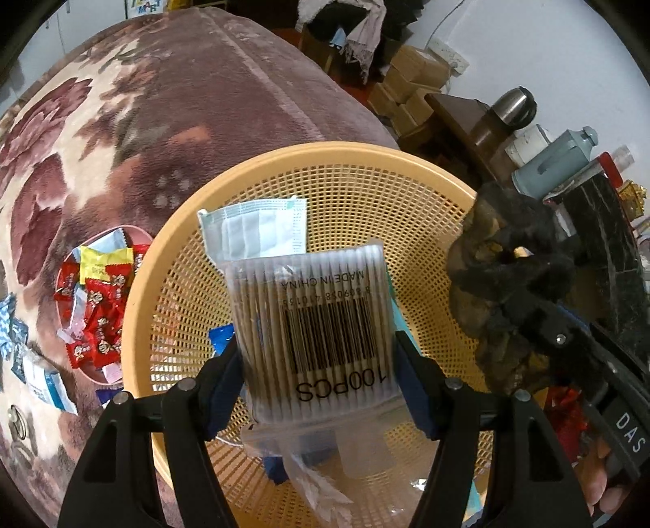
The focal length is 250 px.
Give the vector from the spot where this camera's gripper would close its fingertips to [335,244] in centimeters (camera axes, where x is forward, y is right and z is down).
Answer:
(8.5, 1.0, -5.8)

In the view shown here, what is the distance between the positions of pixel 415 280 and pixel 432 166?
0.346ft

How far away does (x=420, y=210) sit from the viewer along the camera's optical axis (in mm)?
188

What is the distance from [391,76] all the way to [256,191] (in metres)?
1.300

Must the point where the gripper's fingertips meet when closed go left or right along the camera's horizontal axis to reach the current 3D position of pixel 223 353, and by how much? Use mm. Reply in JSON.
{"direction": "left", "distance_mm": 41}

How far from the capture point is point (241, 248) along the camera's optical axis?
179 millimetres

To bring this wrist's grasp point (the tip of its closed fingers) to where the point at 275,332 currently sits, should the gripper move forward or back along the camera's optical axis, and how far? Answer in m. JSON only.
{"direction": "back", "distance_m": 0.036}

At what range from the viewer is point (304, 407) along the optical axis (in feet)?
0.300

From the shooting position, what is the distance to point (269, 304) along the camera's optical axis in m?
0.096

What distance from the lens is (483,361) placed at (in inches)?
4.44

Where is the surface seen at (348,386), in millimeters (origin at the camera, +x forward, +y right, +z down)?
(96, 10, 48)

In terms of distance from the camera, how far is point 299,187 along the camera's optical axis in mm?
179

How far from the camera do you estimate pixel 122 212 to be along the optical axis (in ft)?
0.655

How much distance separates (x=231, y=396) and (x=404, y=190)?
0.586ft

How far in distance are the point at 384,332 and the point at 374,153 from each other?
0.427 feet

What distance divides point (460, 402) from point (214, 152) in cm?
30.6

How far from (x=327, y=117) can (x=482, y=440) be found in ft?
1.281

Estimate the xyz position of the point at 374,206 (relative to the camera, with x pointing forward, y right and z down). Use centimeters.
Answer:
(19.7, 4.1, -5.3)

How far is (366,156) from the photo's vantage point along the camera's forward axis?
0.169 m

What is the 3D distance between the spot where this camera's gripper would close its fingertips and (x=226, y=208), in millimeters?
104

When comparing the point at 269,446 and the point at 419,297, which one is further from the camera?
the point at 419,297

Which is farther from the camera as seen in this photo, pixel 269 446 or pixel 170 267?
pixel 170 267

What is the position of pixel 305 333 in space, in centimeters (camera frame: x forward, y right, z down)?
(9.6, -0.8, 2.4)

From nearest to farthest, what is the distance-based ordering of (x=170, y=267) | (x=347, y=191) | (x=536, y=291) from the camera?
(x=536, y=291), (x=170, y=267), (x=347, y=191)

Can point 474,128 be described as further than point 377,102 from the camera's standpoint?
No

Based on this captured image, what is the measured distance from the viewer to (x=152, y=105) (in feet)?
0.820

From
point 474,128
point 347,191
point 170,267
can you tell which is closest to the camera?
point 170,267
